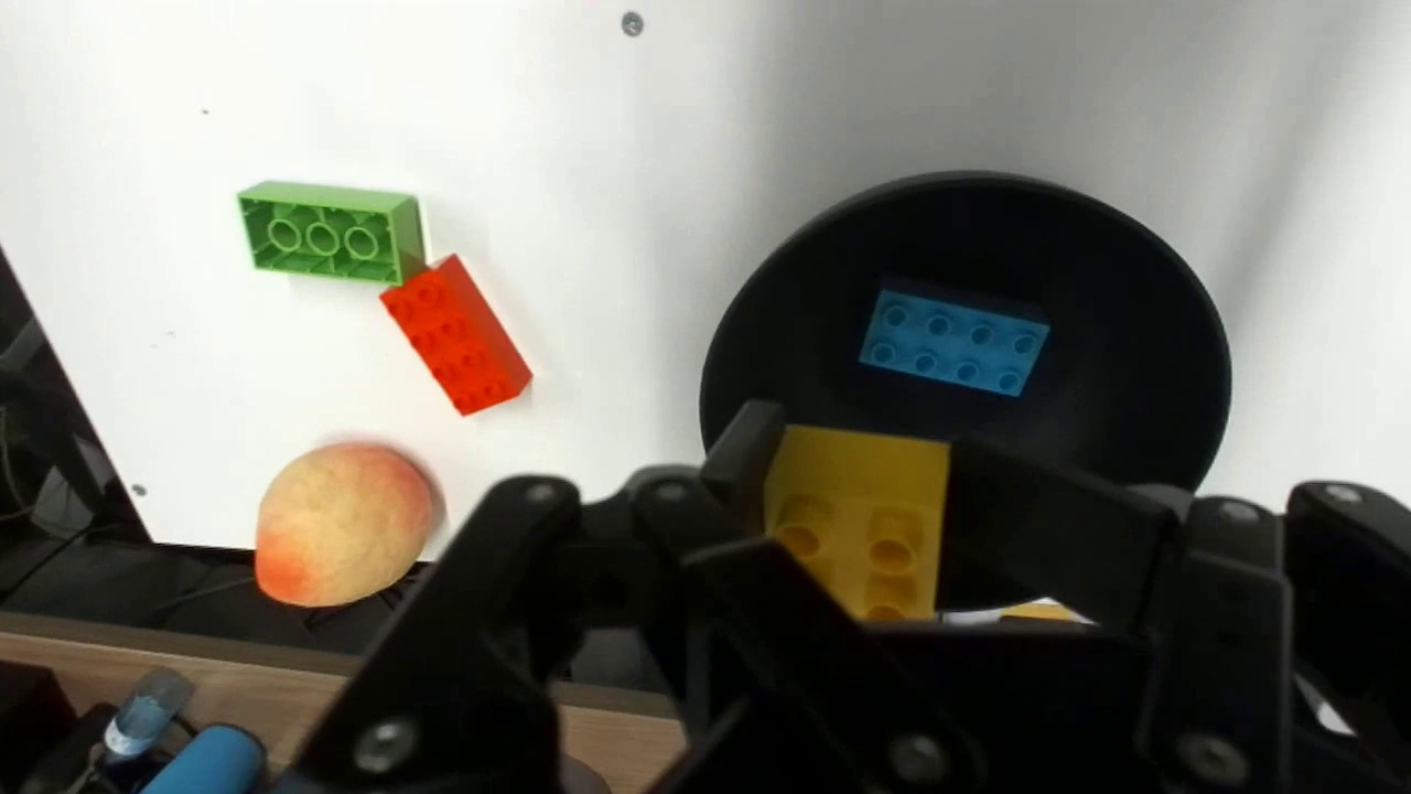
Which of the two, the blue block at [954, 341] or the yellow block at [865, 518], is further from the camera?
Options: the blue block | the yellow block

the blue block

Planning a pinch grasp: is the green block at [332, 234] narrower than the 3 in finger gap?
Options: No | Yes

Yes

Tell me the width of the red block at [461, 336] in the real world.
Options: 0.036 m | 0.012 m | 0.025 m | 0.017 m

0.036 m

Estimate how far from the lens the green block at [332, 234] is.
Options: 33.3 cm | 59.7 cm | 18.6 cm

33.3 cm

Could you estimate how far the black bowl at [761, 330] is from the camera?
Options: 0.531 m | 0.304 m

0.304 m

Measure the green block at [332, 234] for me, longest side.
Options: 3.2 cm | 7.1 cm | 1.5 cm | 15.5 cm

7.1 cm

